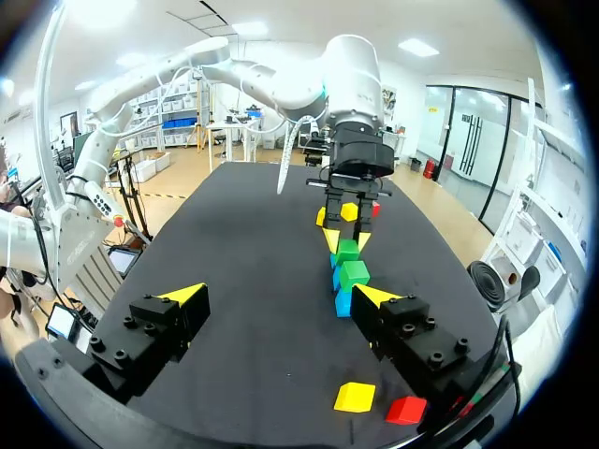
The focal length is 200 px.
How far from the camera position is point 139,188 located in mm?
2145

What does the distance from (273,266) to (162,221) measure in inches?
68.04

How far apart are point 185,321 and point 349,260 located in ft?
0.776

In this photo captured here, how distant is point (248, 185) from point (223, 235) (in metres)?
0.230

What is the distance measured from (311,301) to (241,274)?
11.1 centimetres

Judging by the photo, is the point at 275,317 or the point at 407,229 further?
the point at 407,229

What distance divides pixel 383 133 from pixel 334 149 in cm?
447.3

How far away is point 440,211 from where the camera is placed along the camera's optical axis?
7.395ft

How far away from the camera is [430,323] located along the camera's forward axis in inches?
2.08

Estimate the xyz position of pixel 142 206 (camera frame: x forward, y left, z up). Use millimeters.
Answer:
(1792, 1614, 127)

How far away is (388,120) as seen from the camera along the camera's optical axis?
3.873 meters

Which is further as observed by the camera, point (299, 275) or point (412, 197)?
point (412, 197)

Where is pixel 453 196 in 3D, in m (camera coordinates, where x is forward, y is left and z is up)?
(2.880, -3.311, 0.411)

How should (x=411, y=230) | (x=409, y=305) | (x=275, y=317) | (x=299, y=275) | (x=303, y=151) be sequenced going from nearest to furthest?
(x=409, y=305)
(x=275, y=317)
(x=299, y=275)
(x=411, y=230)
(x=303, y=151)

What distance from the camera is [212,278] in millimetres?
274

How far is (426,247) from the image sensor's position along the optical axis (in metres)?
0.371

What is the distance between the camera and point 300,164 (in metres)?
3.223

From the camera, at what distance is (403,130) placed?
12.771 ft

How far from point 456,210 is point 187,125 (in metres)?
5.483

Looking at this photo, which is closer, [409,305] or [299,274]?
[409,305]

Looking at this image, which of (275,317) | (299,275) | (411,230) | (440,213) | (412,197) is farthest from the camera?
(412,197)

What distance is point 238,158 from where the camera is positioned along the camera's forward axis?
310.2 centimetres

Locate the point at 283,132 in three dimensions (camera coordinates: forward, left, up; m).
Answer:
(3.902, 0.076, 1.797)
